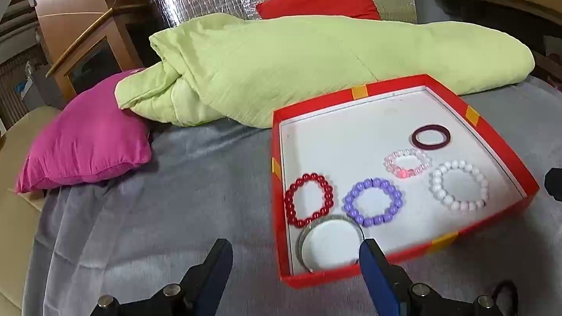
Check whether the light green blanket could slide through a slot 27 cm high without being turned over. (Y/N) Y
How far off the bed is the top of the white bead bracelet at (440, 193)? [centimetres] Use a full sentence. The top of the white bead bracelet at (440, 193) is 1.7 cm above the bed.
